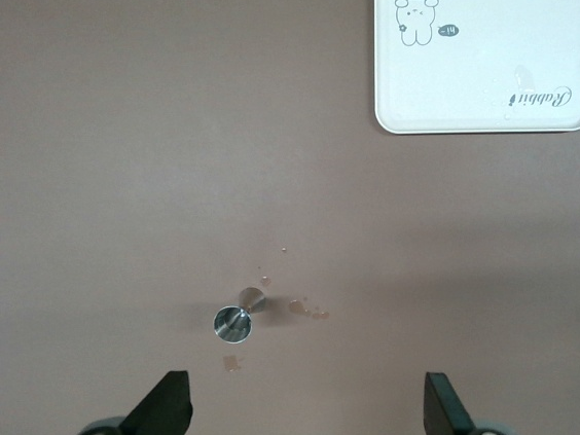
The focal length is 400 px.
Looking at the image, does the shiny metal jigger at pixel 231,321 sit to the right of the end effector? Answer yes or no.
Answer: No.
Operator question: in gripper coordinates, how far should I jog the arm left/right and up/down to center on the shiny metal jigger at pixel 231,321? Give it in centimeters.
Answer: It's 12 centimeters left and 6 centimeters down in the gripper's frame.
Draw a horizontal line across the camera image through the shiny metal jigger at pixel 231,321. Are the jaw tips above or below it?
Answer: In the camera image, the jaw tips are below the shiny metal jigger at pixel 231,321.
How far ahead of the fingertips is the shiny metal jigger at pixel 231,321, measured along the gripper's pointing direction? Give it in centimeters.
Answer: 33 centimeters ahead.
